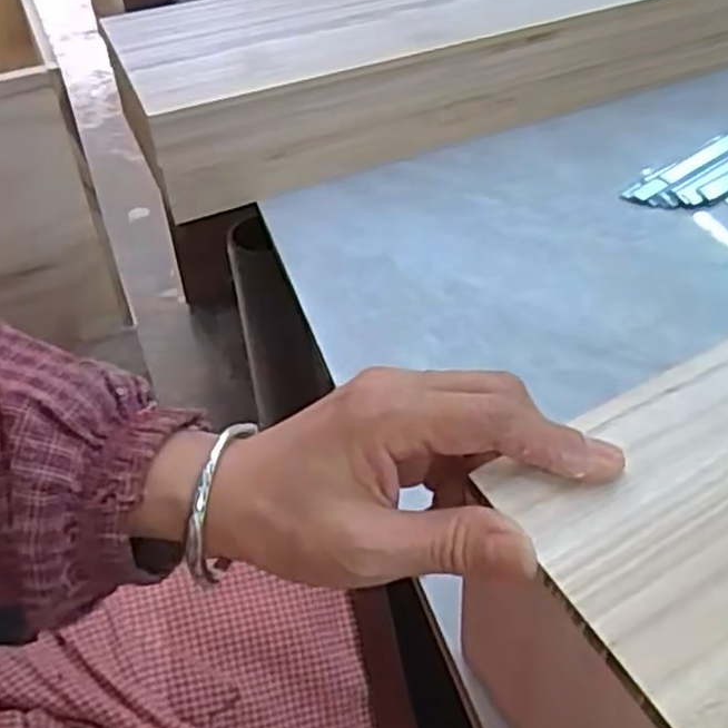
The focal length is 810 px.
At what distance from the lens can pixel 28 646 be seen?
0.451 metres

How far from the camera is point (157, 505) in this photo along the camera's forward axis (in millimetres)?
295

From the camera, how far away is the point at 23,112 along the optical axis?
450 millimetres

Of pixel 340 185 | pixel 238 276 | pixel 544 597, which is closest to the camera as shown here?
pixel 544 597

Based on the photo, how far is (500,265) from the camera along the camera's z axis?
0.550 m

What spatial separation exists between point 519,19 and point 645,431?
45.2cm

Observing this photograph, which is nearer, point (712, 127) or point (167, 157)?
point (167, 157)

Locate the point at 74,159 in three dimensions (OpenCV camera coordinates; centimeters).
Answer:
(-17.6, -12.4, 48.2)

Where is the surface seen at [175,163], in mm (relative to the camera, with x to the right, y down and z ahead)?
(-136, -145, 570)

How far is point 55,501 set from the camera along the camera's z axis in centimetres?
28.8

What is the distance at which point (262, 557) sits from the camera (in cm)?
28.6

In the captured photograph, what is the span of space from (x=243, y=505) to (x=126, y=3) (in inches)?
22.34

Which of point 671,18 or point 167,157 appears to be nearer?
point 167,157

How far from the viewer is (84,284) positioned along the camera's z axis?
0.536 metres

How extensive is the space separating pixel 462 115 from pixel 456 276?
0.182 metres

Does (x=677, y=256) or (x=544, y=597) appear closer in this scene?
(x=544, y=597)

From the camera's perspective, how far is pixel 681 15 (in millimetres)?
674

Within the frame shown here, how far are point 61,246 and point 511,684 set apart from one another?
0.370 metres

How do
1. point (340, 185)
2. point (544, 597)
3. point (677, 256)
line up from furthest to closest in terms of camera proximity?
point (340, 185) > point (677, 256) > point (544, 597)

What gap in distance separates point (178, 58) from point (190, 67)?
0.069 feet

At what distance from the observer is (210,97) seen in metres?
0.550

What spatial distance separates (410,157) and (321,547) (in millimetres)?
440

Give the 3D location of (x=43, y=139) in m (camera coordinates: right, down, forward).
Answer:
(-0.189, -0.133, 0.466)
